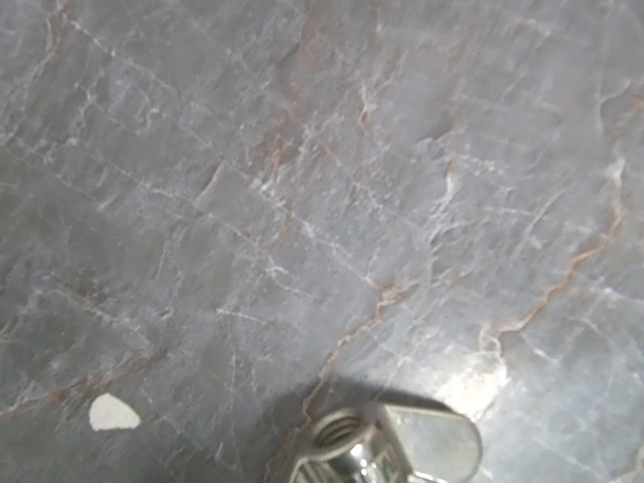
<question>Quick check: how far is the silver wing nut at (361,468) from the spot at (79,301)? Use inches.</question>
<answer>2.9 inches or so.</answer>
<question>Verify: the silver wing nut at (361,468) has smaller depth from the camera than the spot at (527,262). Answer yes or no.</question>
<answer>yes</answer>
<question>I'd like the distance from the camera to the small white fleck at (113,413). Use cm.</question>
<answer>Close to 8.8 centimetres.</answer>
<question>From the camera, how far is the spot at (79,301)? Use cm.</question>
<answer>8.9 centimetres.</answer>
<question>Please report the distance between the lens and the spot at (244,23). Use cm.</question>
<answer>It's 10.3 centimetres away.</answer>
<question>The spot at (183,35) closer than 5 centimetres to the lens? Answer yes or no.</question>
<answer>no</answer>
